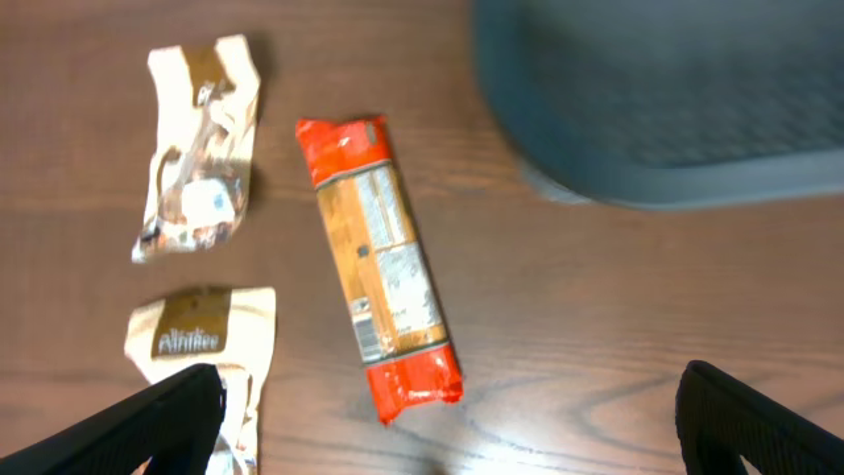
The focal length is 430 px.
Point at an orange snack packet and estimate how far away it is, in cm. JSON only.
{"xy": [383, 290], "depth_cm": 40.6}
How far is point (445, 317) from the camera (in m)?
0.430
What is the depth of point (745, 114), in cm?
38.0
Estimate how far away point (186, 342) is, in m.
0.411
